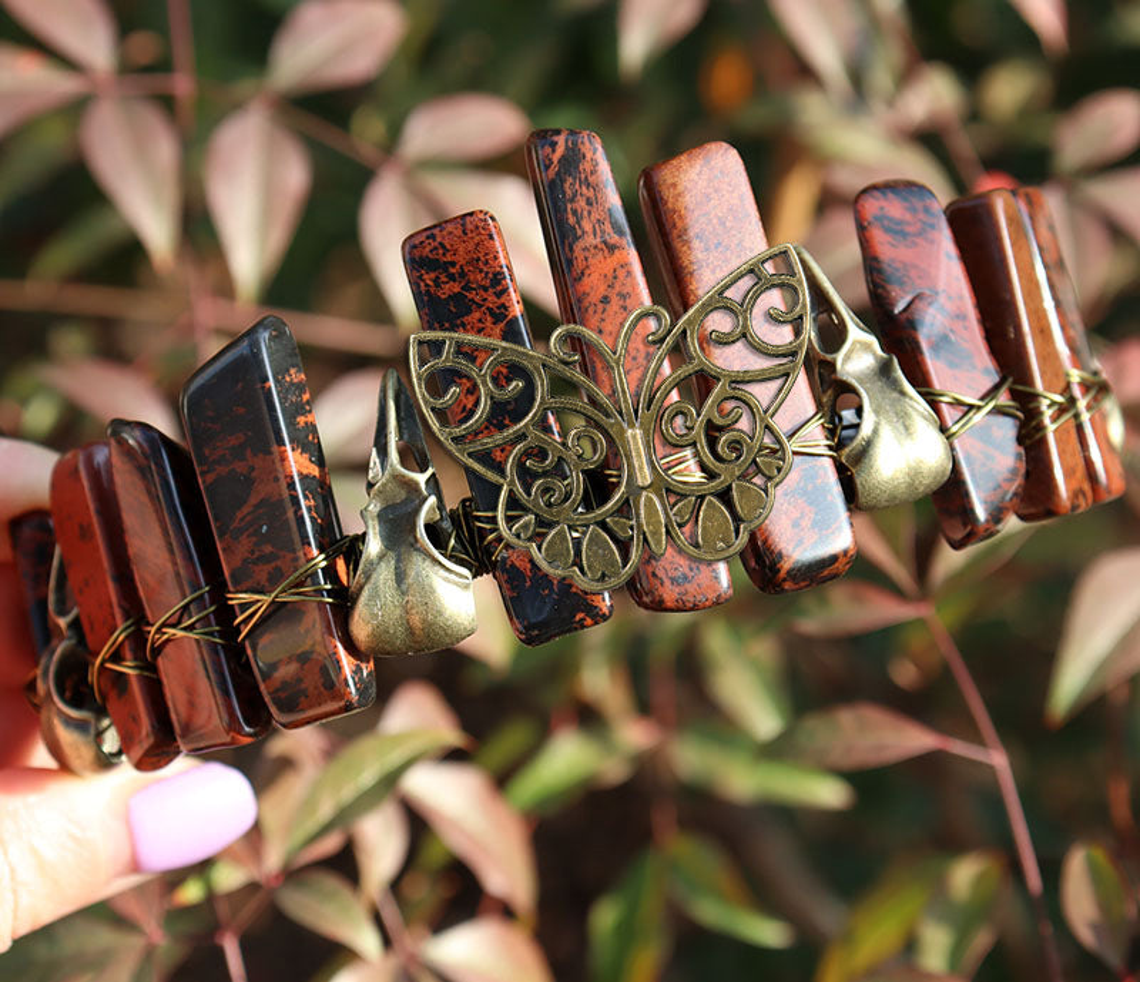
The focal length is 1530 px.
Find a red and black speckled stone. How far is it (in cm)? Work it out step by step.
Pixel: (604, 309)
Endpoints: (557, 130), (690, 609)
Size in the image = √((690 - 557)² + (609 - 130)²) = 497 px
Actual size ≈ 6.0 cm
Distance from the camera = focal length × actual size / size in the image = 1530 × 6.0 / 497 = 18.5 cm
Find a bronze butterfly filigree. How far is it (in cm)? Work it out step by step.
Pixel: (627, 436)
Endpoints: (470, 471), (795, 376)
Size in the image = √((795 - 470)² + (471 - 376)²) = 339 px
Actual size ≈ 4.1 cm
Distance from the camera = focal length × actual size / size in the image = 1530 × 4.1 / 339 = 18.5 cm
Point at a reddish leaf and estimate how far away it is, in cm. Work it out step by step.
Pixel: (255, 193)
Endpoints: (252, 300), (255, 103)
Size in the image = √((255 - 252)² + (300 - 103)²) = 197 px
Actual size ≈ 3.0 cm
Distance from the camera = focal length × actual size / size in the image = 1530 × 3.0 / 197 = 23.3 cm
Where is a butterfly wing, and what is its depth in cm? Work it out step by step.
Pixel: (728, 402)
Endpoints: (694, 556), (765, 251)
Size in the image = √((765 - 694)² + (556 - 251)²) = 313 px
Actual size ≈ 3.8 cm
Distance from the camera = focal length × actual size / size in the image = 1530 × 3.8 / 313 = 18.6 cm
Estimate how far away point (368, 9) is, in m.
0.243
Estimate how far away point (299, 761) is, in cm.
22.1
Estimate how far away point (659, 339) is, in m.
0.184
